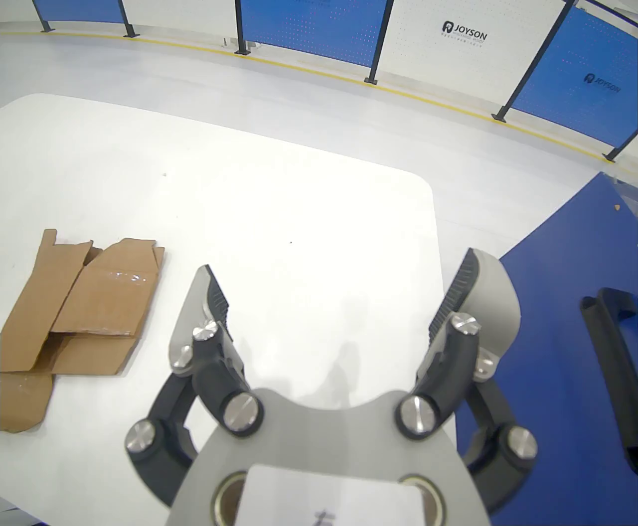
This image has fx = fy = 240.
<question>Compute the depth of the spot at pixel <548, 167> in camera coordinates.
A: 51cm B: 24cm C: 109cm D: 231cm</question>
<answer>D: 231cm</answer>
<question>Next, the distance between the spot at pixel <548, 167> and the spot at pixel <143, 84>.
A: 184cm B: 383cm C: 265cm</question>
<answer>B: 383cm</answer>
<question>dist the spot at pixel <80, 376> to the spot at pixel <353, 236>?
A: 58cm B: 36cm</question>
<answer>B: 36cm</answer>
